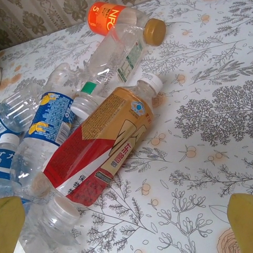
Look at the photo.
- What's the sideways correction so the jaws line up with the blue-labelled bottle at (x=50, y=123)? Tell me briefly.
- Probably 4.0 inches left.
